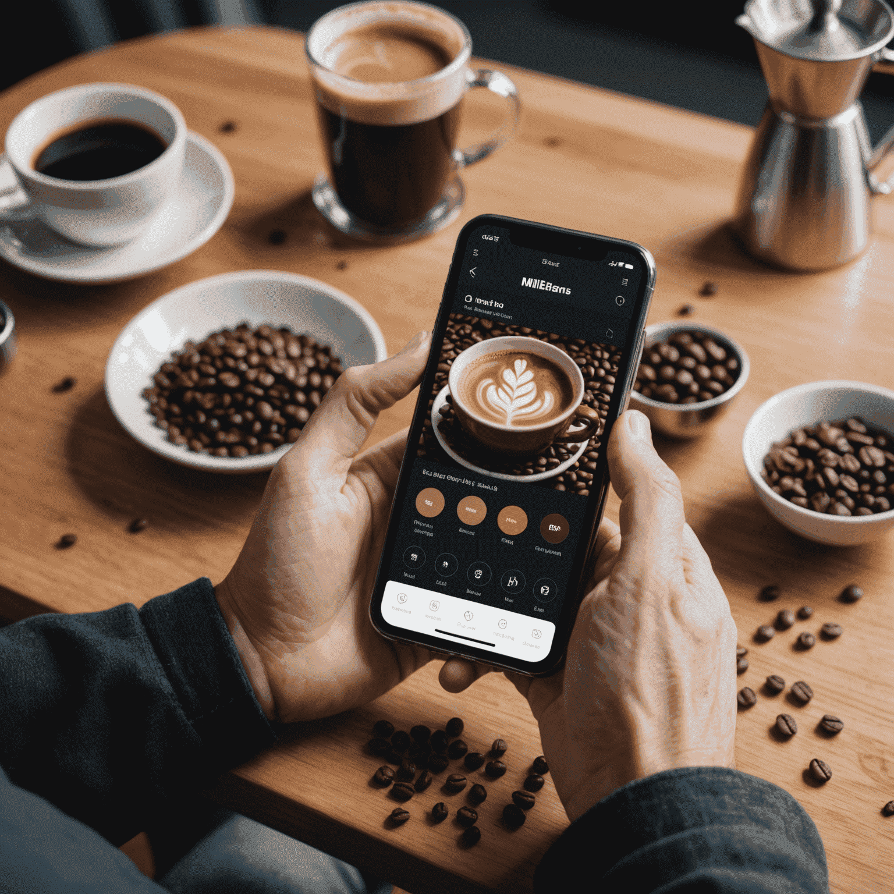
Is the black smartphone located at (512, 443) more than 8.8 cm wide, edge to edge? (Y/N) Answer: N
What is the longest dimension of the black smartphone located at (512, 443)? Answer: 15.4 cm
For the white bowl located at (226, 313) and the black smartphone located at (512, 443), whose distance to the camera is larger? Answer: the white bowl
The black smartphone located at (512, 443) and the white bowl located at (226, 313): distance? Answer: 18.2 cm
